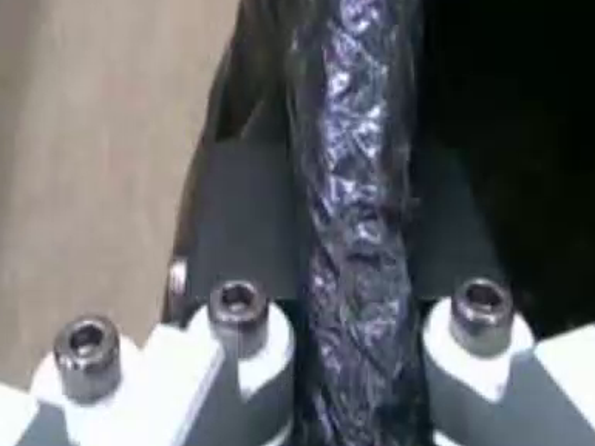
Estimate the distance between the camera and the spot at (404, 209).
Options: 46 millimetres | 101 millimetres
Answer: 101 millimetres
Is the spot at (336, 196) in excess of 50 millimetres from the lens?
Options: Yes | No
Answer: Yes
Tell me whether the spot at (397, 323) is closer to the camera than the spot at (22, 173).
Options: Yes | No
Answer: Yes
closest to cam between the spot at (98, 295) and the spot at (351, 398)?
Options: the spot at (98, 295) | the spot at (351, 398)
Answer: the spot at (351, 398)
